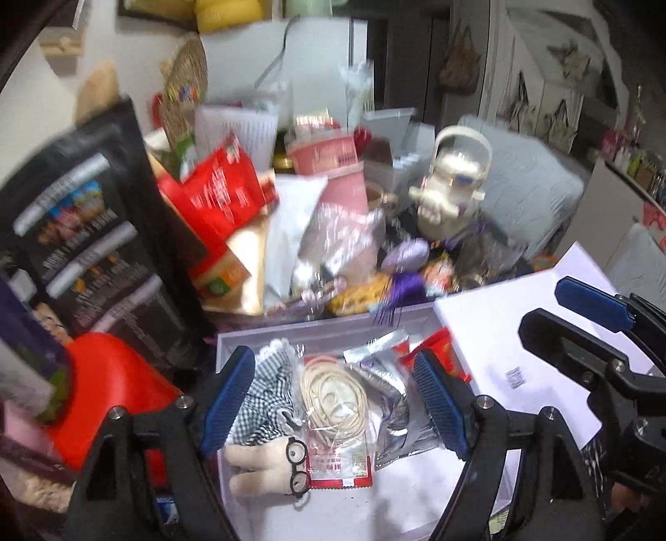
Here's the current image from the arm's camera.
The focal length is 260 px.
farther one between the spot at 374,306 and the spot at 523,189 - The spot at 523,189
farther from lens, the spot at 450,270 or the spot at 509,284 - The spot at 450,270
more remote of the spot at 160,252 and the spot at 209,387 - The spot at 160,252
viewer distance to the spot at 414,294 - 254 millimeters
